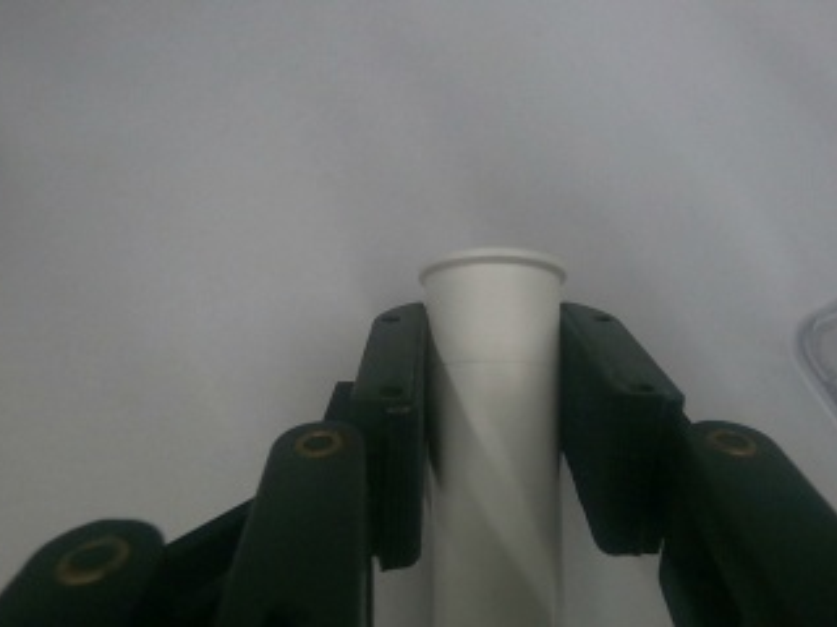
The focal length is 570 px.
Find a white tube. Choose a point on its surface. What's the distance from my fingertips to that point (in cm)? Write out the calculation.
Where the fingertips would meet: pixel (476, 346), depth ≈ 11.2 cm
White tube: pixel (493, 393), depth ≈ 7.6 cm
Ahead = object depth − fingertip depth = 7.6 − 11.2 = -3.6 cm
Right of the fingertips ≈ -0.1 cm
Down from the fingertips ≈ 0.4 cm
Total distance = √(ahead² + right² + down²) = √((-3.6)² + (-0.1)² + 0.4²) = 3.6 cm
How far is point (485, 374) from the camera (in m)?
0.077
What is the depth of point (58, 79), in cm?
12.7
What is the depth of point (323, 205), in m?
0.123
